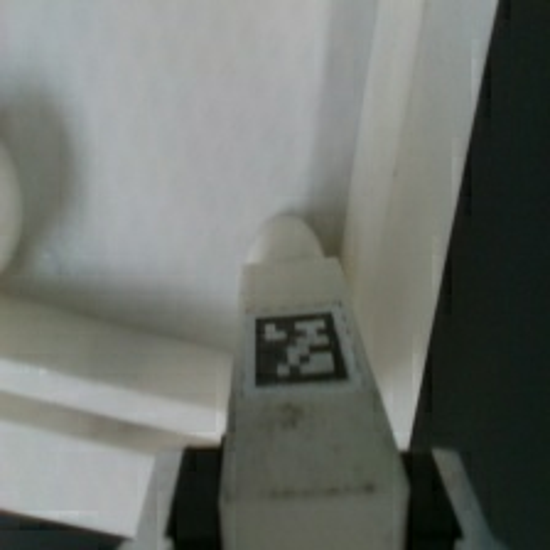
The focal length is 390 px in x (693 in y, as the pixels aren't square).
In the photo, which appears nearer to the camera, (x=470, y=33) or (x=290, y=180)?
(x=470, y=33)

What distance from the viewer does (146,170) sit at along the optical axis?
14.0cm

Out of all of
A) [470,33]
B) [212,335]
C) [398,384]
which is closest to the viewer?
[470,33]

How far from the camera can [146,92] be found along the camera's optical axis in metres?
0.14

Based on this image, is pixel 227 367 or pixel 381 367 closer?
pixel 381 367

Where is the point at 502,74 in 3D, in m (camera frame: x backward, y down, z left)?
(-0.141, -0.040, -0.081)

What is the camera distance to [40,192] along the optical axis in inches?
5.52

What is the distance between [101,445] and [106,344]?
2.1cm

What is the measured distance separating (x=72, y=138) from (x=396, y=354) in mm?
120

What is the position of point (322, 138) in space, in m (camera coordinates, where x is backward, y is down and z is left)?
(-0.140, -0.027, -0.016)

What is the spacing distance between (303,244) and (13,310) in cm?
10.9

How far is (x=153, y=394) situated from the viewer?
5.36 inches

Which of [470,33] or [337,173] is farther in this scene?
[337,173]

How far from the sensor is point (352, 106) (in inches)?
5.44

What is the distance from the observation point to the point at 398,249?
0.12 m

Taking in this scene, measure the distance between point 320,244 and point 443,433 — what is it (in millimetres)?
74

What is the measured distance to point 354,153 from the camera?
141 millimetres

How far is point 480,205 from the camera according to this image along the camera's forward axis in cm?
15.0

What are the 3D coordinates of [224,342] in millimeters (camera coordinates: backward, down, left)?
(-153, 16, 21)

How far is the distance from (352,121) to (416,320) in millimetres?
45

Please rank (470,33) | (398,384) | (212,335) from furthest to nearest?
(212,335) → (398,384) → (470,33)

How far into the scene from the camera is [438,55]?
0.365ft

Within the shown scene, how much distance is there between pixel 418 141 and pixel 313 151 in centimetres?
3.9
